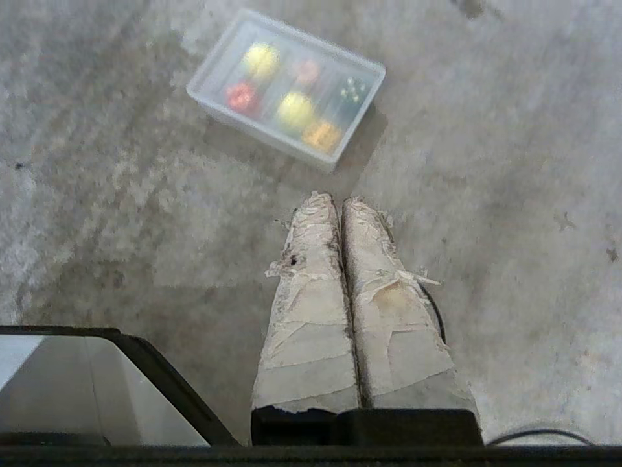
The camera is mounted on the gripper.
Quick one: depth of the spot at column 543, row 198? approx. 66.1 cm
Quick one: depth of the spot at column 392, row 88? approx. 71.3 cm
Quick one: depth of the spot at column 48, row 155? approx. 70.4 cm
